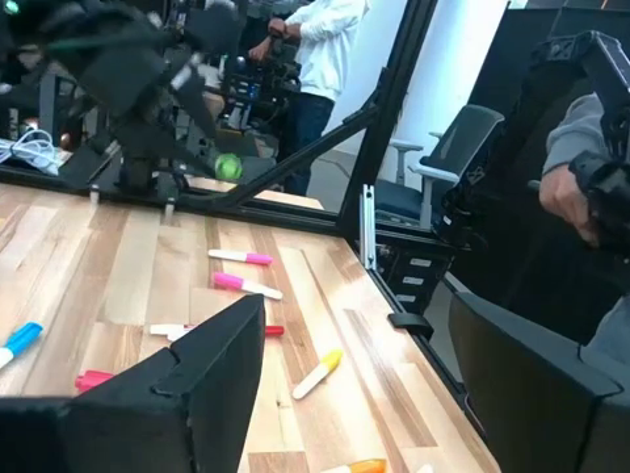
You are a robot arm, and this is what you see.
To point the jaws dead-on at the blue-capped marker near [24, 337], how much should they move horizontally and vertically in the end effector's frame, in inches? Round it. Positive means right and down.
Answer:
-10, 5
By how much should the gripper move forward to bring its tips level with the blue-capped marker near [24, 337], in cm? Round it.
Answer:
20
